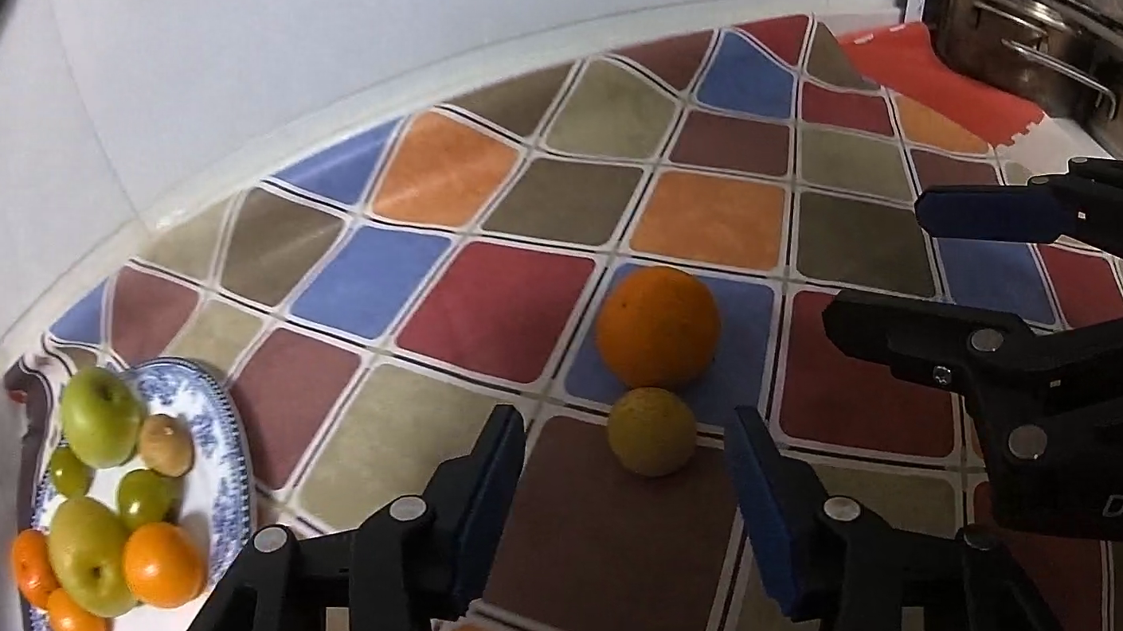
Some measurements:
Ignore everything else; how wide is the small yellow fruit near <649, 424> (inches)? 1.0 inches, roughly.
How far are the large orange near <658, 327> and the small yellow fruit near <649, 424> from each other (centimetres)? Roughly 2.9 centimetres in a straight line.
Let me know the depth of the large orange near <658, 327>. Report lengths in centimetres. Looks like 14.6 centimetres.
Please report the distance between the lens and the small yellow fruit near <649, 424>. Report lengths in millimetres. It's roughly 135 millimetres from the lens.
